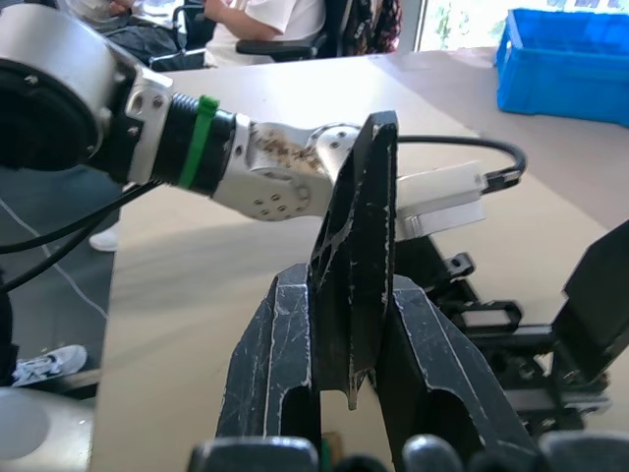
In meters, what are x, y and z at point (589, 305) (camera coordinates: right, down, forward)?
(0.102, 0.026, 0.143)

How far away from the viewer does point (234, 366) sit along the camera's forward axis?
0.063 metres

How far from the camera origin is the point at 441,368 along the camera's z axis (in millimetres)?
62

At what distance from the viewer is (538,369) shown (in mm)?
162

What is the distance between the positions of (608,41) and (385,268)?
0.767 m

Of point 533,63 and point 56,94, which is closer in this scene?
point 56,94

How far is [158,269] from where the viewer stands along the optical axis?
28.5 cm

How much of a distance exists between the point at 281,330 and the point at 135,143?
186mm

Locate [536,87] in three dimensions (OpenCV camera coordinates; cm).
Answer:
(27.5, -18.3, 47.5)

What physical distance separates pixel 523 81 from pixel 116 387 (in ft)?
1.737

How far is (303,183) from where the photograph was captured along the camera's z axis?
0.797 ft

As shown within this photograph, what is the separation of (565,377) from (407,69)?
59.4 cm

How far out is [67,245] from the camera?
0.281 m

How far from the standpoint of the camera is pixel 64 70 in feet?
0.568

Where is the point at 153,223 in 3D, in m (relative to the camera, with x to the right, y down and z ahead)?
(-0.136, -0.009, 0.327)

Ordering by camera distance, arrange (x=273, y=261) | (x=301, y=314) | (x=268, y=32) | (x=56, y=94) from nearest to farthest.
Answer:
1. (x=301, y=314)
2. (x=56, y=94)
3. (x=273, y=261)
4. (x=268, y=32)

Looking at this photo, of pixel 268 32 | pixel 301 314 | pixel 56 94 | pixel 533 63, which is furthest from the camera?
pixel 268 32

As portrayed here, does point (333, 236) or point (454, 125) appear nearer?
point (333, 236)

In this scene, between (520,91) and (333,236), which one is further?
(520,91)

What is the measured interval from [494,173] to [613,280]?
6.8cm

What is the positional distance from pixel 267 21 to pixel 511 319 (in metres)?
1.136

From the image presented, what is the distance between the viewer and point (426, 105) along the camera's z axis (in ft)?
1.723

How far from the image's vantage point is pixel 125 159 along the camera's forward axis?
8.53 inches
